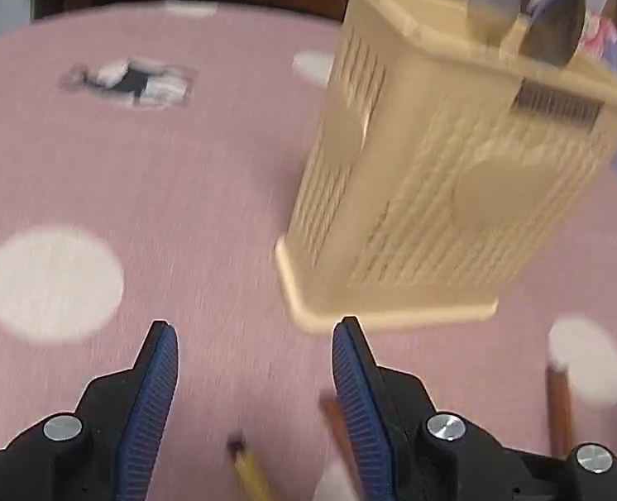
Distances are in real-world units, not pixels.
The distance of the point at (127, 470) from the point at (275, 398) is about 14.5 cm.
Looking at the point at (275, 312) and the point at (542, 273), the camera sits closer to the point at (275, 312).
Seen from the camera, the point at (127, 470) lies at a depth of 7.6 cm.
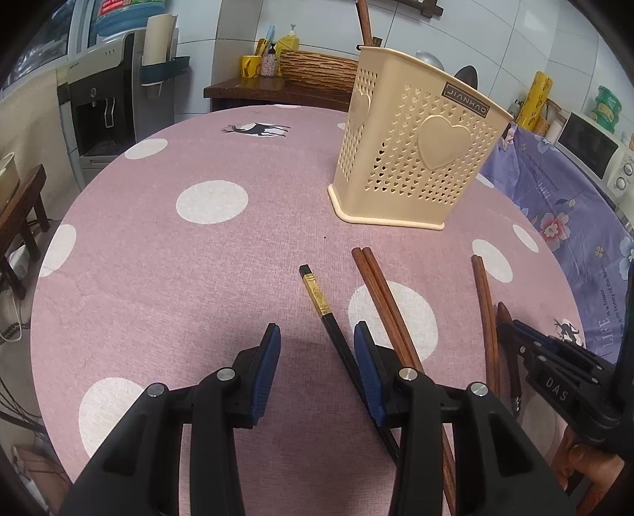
The distance of the point at (317, 195) from the point at (118, 253) is about 19.4 cm.
Looking at the point at (253, 97) and the point at (150, 239), the camera sits closer to the point at (150, 239).
Seen from the camera, the point at (133, 284) lies at a depth of 13.5 cm.
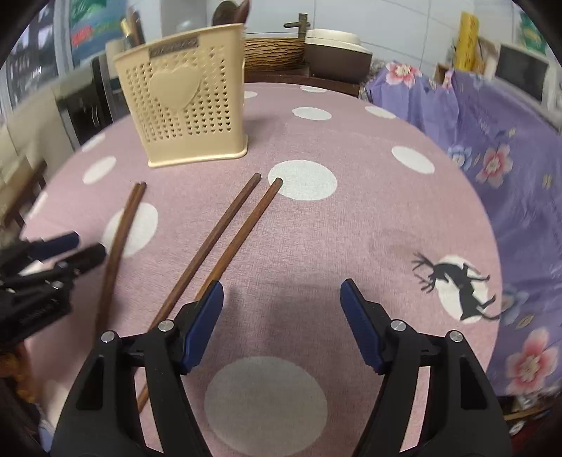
The distance of the point at (201, 99) from the point at (163, 285) is about 17.8 cm.
Looking at the point at (132, 132) and the point at (454, 244), the camera sits closer to the point at (454, 244).
Seen from the camera, the point at (187, 103) lies at a depth of 18.1 cm.
